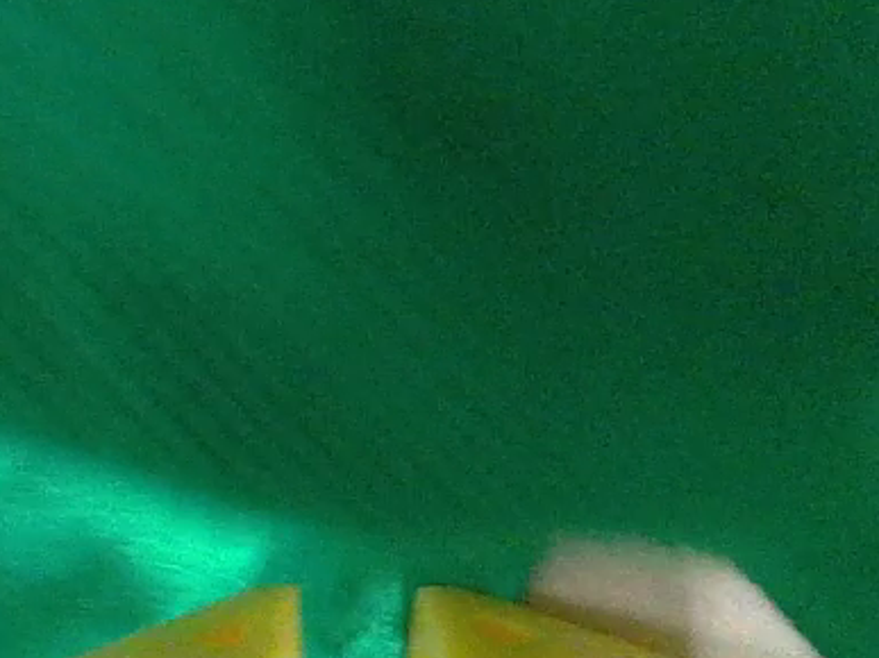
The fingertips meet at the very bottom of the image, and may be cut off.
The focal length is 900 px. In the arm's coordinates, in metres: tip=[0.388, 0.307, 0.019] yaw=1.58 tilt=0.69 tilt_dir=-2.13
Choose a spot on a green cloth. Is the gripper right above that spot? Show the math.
Green cloth: pixel (348, 173)
Where the gripper would land: (378, 619)
Offset right in the picture ≈ -0.001 m
Offset up in the picture ≈ 0.047 m
Picture right, in the arm's axes = (cos(yaw), sin(yaw)) = (cos(1.58), sin(1.58)) = (-0.009, 1.000)
Picture up, in the arm's axes = (-sin(yaw), cos(yaw)) = (-1.000, -0.009)
Move = offset right * picture right + offset up * picture up = -0.001 * (-0.009, 1.000) + 0.047 * (-1.000, -0.009) = (-0.047, -0.001) m
Goal = tip + move = (0.388, 0.307) + (-0.047, -0.001) = (0.341, 0.306) m
Length of the move = sqrt((-0.047)^2 + (-0.001)^2) = 0.047 m
Lined up (within 0.02 m)? 0.047 >= 0.02, so no
